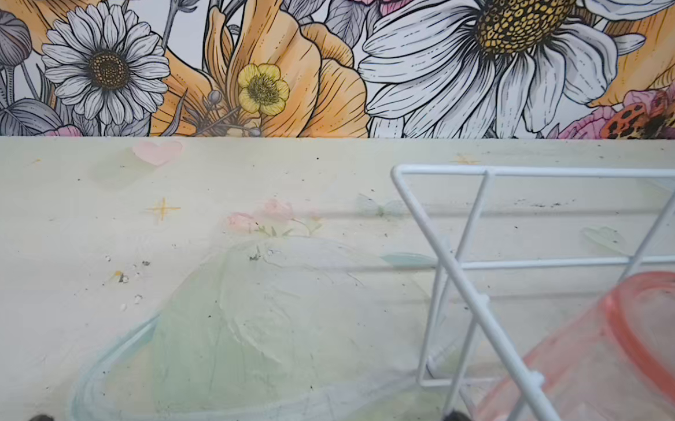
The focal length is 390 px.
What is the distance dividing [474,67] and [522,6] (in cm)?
6.7

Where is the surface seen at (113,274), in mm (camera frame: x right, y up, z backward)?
(-158, -42, -247)

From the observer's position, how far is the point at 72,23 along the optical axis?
0.34 meters

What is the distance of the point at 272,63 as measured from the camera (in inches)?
16.61

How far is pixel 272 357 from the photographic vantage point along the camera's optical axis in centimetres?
23.1

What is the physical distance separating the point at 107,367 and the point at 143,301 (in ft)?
0.15

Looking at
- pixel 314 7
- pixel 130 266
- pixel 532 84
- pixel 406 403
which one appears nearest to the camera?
pixel 406 403

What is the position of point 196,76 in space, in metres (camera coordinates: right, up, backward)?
(-0.154, 0.137, -0.404)

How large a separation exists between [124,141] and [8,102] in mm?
135

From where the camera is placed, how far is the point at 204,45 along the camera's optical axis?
389 mm

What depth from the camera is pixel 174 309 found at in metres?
0.24

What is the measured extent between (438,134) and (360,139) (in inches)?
4.80

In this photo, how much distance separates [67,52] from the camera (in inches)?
13.78

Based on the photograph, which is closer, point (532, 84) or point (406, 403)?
point (406, 403)

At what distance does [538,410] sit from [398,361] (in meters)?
0.14

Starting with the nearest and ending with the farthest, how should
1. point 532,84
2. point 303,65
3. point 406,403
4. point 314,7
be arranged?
point 406,403 → point 314,7 → point 303,65 → point 532,84

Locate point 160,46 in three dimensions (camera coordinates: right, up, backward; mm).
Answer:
(-184, 160, -376)

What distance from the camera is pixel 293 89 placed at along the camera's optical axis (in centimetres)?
44.7

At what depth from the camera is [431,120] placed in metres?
0.52

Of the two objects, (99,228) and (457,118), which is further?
(457,118)

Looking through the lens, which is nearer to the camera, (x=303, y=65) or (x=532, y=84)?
(x=303, y=65)

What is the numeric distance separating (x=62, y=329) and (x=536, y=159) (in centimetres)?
49.8

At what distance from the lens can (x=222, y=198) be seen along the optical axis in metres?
0.34
